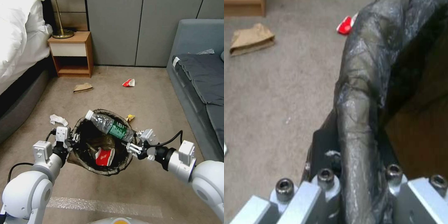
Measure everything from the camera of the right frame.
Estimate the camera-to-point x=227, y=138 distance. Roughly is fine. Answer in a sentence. The distance from the camera to point x=227, y=138 is 24 inches.
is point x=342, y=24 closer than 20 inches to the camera no
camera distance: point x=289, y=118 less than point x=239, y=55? yes
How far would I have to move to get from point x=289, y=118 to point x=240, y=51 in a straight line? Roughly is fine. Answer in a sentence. Point x=240, y=51 lies at a distance from point x=289, y=118 of about 15 inches.
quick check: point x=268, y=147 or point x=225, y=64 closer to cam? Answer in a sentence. Of point x=268, y=147 and point x=225, y=64, the shallower in depth is point x=268, y=147.
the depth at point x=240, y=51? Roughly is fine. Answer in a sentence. The z-distance from the camera to point x=240, y=51 is 34 inches.
